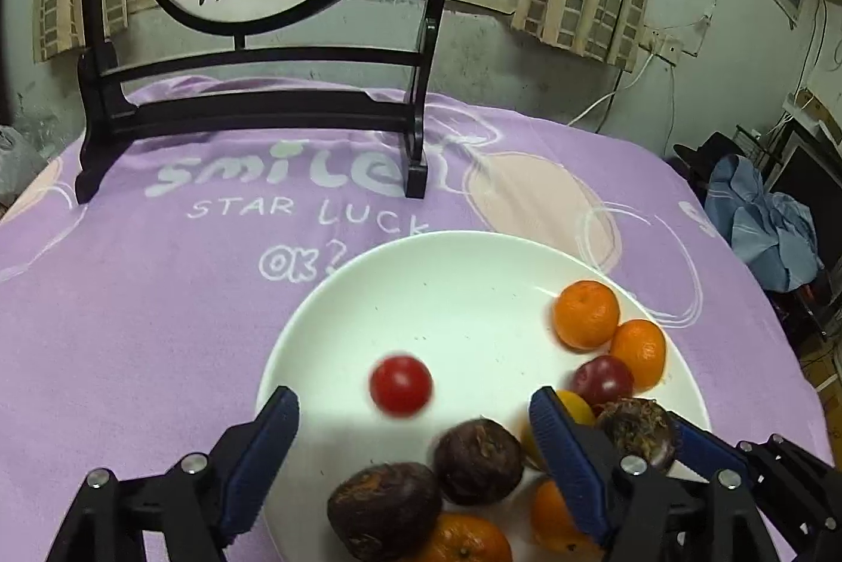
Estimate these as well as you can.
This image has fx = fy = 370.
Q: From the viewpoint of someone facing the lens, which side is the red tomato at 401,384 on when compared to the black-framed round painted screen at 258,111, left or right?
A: left
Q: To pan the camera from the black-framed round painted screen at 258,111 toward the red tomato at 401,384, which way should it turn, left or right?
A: right
